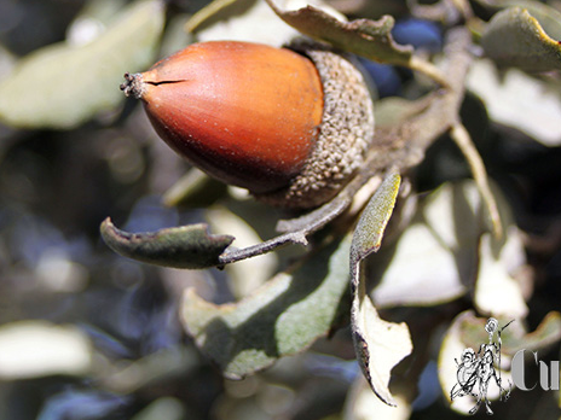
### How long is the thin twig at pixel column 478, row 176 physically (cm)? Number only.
1.4

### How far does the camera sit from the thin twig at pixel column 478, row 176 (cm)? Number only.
11.6

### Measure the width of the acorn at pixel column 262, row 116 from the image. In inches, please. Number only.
0.6

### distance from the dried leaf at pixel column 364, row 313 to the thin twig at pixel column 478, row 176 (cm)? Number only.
2.2

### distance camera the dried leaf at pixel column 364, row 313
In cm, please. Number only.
10.6

